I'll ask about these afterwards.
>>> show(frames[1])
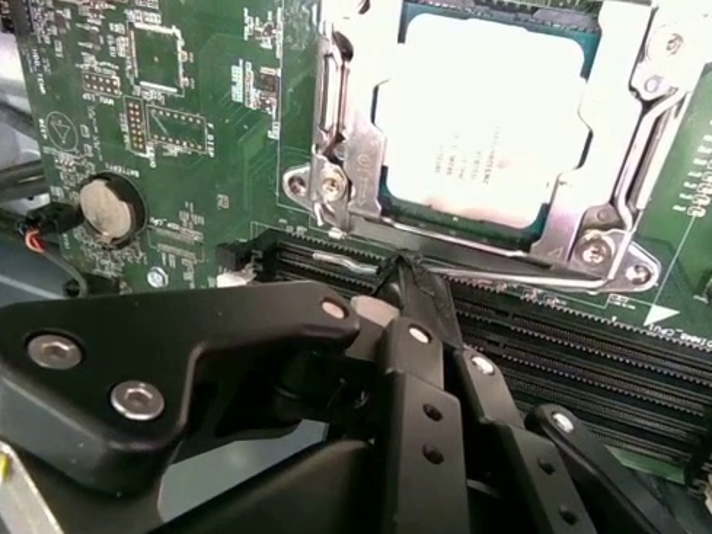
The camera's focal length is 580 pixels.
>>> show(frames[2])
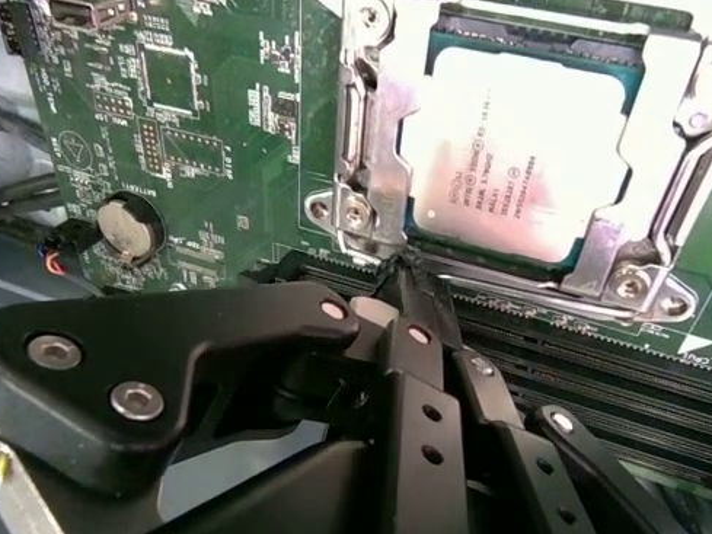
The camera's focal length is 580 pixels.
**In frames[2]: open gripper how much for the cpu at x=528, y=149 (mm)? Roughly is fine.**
Approximately 49 mm.

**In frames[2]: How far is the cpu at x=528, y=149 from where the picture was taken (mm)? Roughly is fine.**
Looks like 124 mm.

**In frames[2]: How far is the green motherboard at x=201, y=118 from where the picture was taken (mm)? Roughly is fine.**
Somewhere near 158 mm.

